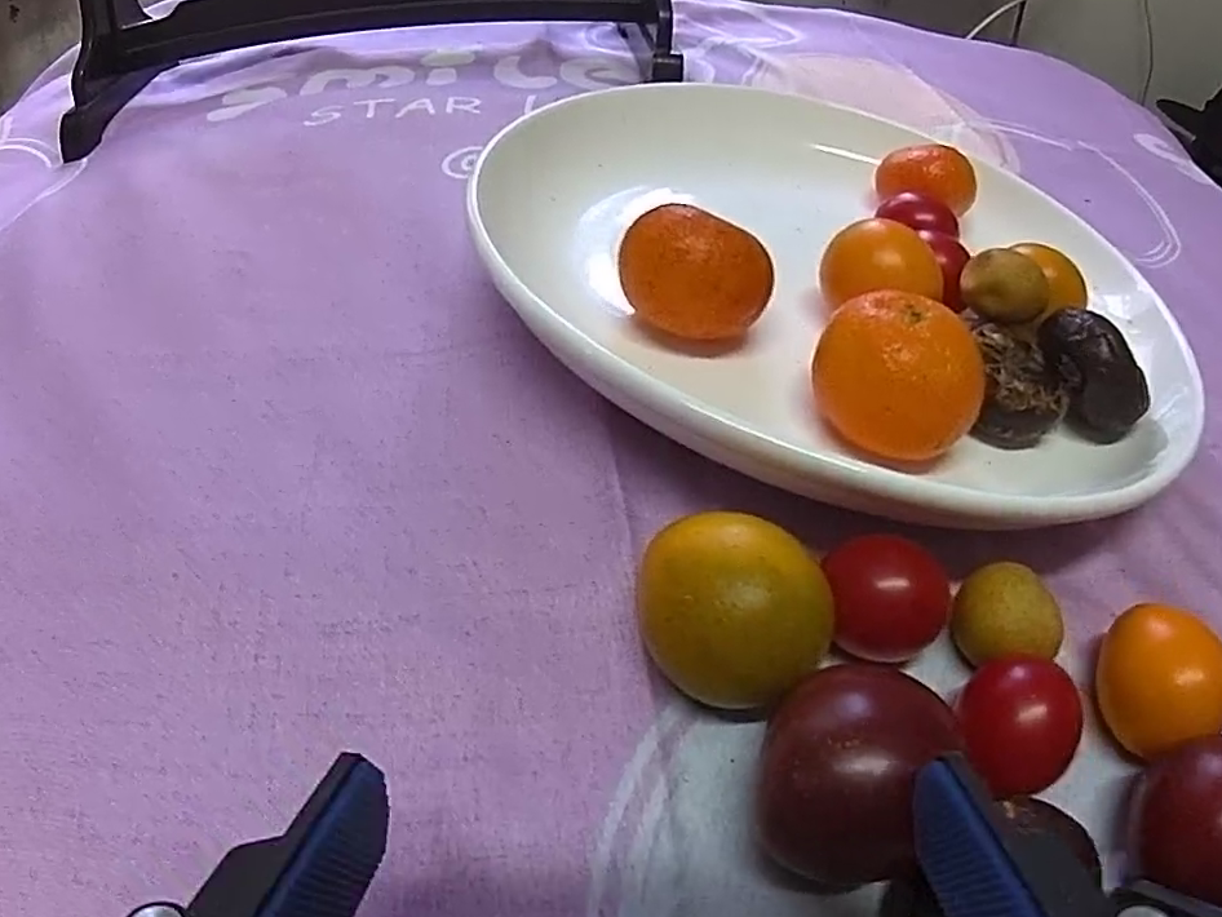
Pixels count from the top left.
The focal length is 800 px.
- At a 2 centimetres opening, is the yellow-green fruit at (735, 603) too wide for the gripper fingers?
= Yes
- Versus the yellow-green fruit at (735, 603), is the white plate at (556, 190) closer or farther in camera depth?
= farther
- in the photo, does the yellow-green fruit at (735, 603) have to go down or up to get to the white plate at (556, 190)?
= up
